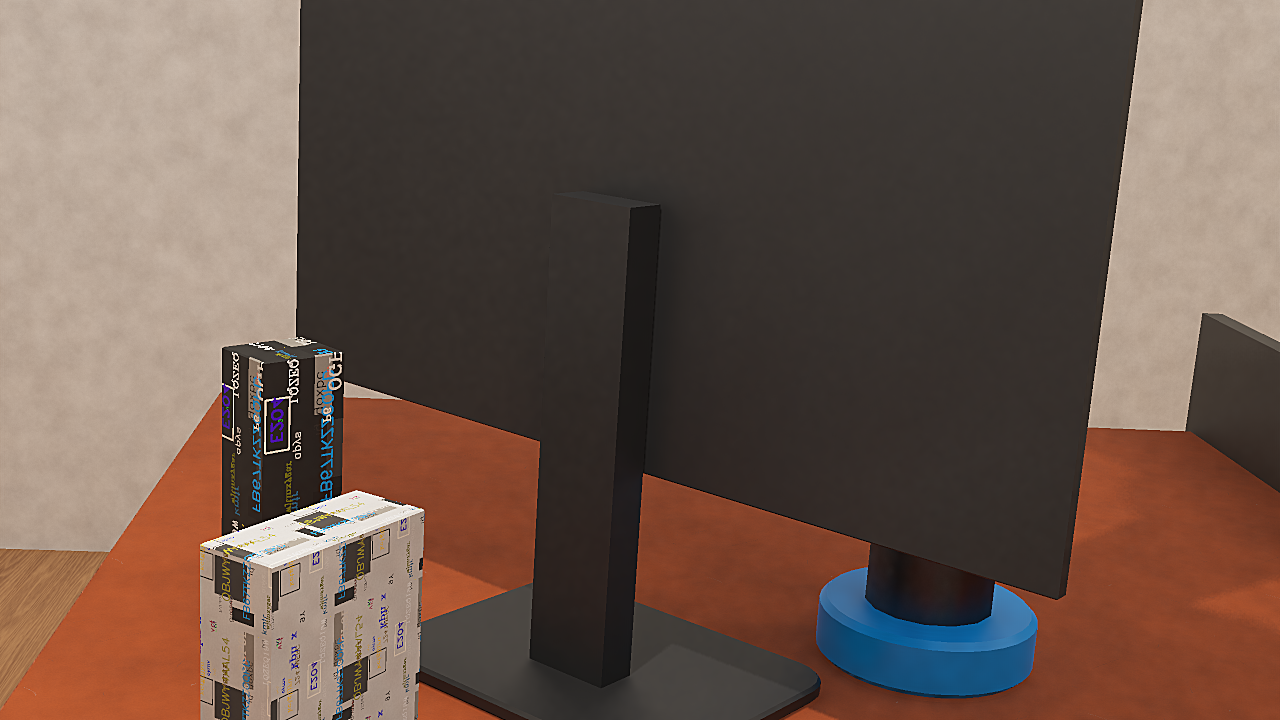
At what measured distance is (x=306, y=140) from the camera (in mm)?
1041

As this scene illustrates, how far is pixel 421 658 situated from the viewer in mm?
928

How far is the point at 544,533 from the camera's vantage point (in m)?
0.916

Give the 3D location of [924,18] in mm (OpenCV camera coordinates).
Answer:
(131, -158, 748)

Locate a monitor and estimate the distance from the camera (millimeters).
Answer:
(720,290), 845 millimeters

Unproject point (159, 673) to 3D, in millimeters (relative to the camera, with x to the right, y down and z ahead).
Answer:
(-270, 176, 911)

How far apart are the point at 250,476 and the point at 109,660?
16.9cm

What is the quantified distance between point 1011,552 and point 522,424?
31.5 cm

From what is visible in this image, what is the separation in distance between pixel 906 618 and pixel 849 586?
58 mm

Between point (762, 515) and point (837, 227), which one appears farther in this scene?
point (762, 515)

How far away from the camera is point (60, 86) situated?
9.450ft

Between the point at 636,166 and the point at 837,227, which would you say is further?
the point at 636,166

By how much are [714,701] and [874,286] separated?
10.27 inches

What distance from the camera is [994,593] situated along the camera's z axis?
3.334ft

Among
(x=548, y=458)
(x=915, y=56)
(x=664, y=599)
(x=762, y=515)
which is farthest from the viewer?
(x=762, y=515)

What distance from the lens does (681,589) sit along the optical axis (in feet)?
3.561

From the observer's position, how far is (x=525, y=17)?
90.6 centimetres

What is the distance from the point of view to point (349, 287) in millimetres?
1034
